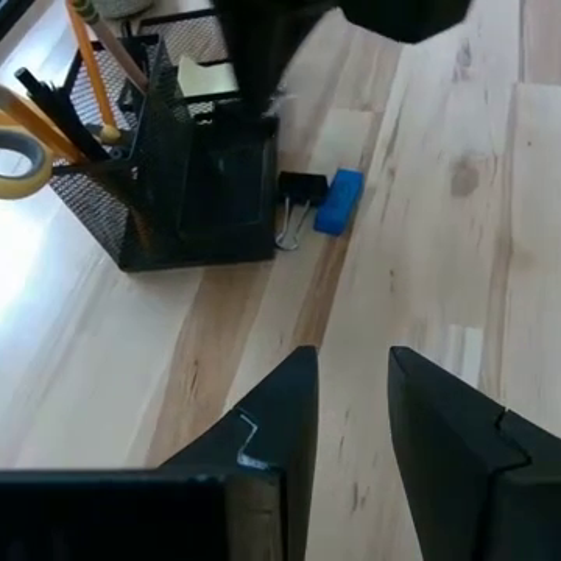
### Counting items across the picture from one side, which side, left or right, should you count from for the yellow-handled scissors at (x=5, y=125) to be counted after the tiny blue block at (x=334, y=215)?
right

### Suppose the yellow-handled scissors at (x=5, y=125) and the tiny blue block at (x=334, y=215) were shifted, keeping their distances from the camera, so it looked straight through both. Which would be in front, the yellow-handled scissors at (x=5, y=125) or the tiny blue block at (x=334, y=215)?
the yellow-handled scissors

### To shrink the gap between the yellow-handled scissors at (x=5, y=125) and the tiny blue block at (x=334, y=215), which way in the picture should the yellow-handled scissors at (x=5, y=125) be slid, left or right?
right

